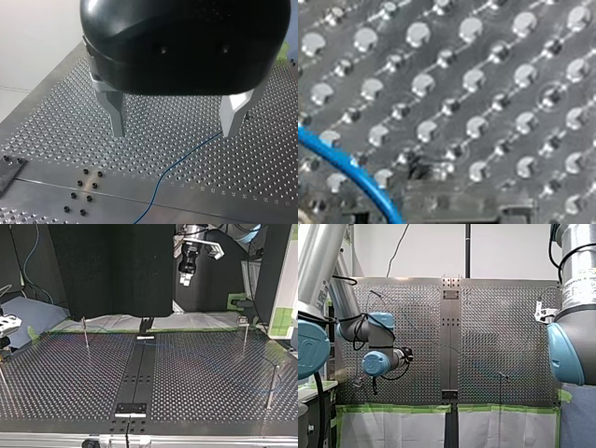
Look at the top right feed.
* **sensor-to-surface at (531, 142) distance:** 10.2 in
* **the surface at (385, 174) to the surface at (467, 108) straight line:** 1.7 in
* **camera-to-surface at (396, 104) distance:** 9.9 in
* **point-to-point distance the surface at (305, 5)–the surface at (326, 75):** 1.1 in
